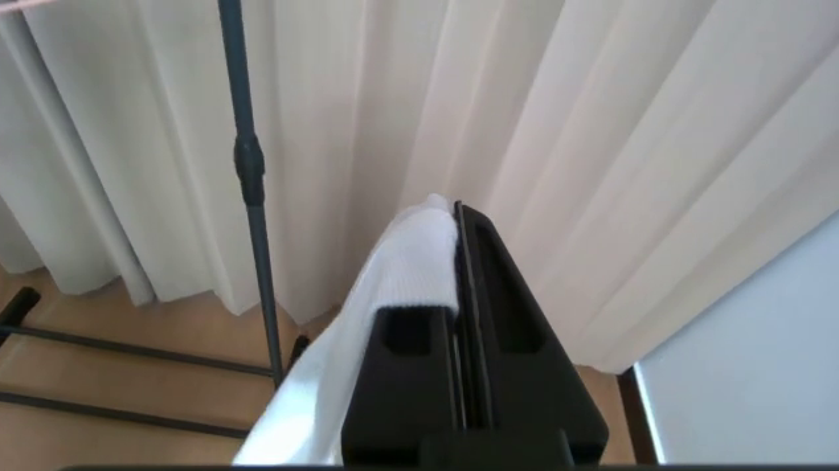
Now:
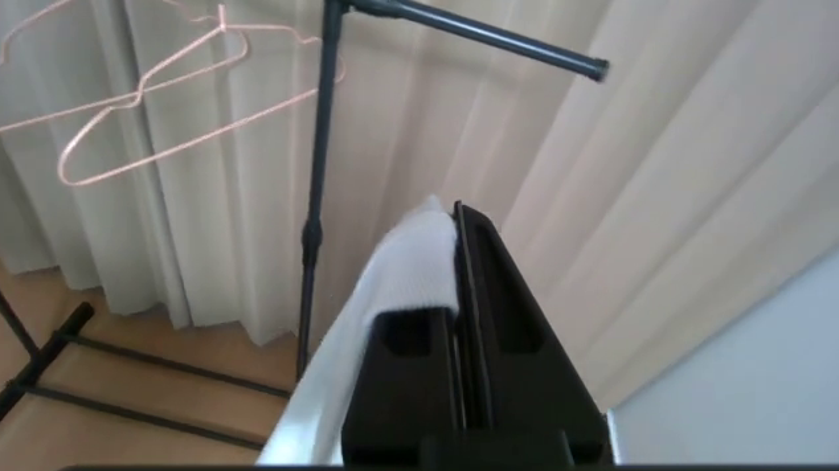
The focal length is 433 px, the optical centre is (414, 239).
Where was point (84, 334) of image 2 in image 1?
[28, 323]
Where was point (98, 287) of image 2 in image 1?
[41, 268]
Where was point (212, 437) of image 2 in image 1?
[188, 426]
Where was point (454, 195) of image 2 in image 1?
[443, 104]
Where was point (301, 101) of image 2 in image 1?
out of view
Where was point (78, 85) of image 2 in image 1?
out of view
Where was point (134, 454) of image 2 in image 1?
[96, 454]
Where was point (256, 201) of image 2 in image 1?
[196, 140]
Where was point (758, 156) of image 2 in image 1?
out of view
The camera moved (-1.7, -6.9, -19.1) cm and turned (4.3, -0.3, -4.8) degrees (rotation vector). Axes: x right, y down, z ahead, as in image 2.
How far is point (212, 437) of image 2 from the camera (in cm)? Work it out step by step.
Match in image 1: (188, 426)
Lens distortion: small
Without the rotation = (188, 426) rotated by (-4.3, 0.3, 4.8) degrees = (166, 445)
Shift in x = 166 - 212 = -46 px
Pixels from centre = 166 - 414 = -248 px
Depth = (focal length · move right - pixels from centre · move ahead) / shift = (433 · (-1.7) - (-248) · (-19.1)) / (-46) = (-736.1 - 4736.8) / (-46) = -5472.9 / (-46) = 119.0 cm
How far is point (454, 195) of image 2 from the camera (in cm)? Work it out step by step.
Match in image 1: (443, 104)
Lens distortion: small
Without the rotation = (443, 104) rotated by (-4.3, 0.3, 4.8) degrees = (454, 142)
Shift in y = 142 - 195 = -53 px
Pixels from centre = 142 - 239 = -97 px
Depth = (focal length · move down - pixels from centre · move ahead) / shift = (433 · (-6.9) - (-97) · (-19.1)) / (-53) = (-2987.7 - 1852.7) / (-53) = -4840.4 / (-53) = 91.3 cm
